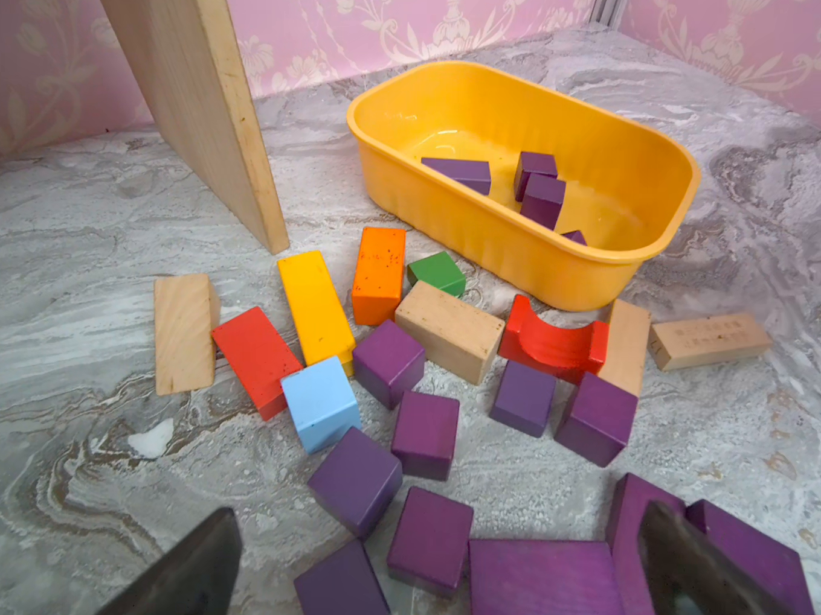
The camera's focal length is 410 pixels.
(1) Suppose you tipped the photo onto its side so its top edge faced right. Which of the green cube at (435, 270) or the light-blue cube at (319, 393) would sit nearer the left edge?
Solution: The light-blue cube
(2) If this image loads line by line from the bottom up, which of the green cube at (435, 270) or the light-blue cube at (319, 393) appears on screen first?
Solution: The light-blue cube
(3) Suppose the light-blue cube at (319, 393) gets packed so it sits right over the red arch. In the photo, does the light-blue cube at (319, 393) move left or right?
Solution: Right
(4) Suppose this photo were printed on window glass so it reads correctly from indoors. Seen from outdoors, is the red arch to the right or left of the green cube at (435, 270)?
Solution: Left
